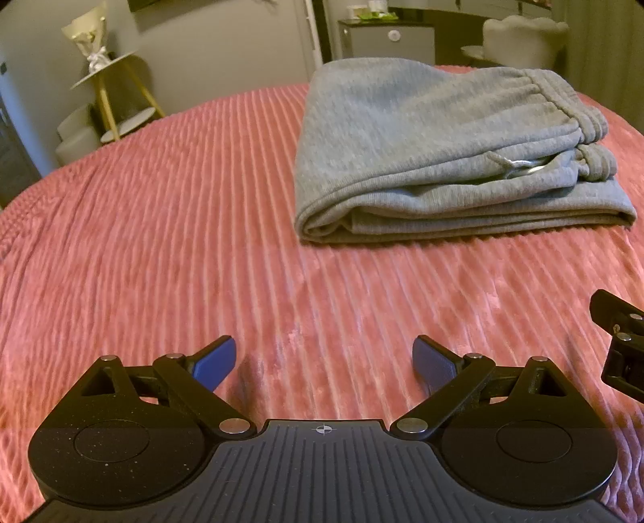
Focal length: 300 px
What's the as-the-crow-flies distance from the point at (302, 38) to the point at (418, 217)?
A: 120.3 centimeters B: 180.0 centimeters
B

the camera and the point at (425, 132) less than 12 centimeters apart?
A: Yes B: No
B

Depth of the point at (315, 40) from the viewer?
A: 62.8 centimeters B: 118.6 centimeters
B

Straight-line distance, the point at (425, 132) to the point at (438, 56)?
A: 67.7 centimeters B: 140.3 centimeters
B

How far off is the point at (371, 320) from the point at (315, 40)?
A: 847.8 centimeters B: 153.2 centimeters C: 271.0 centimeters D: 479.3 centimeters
B

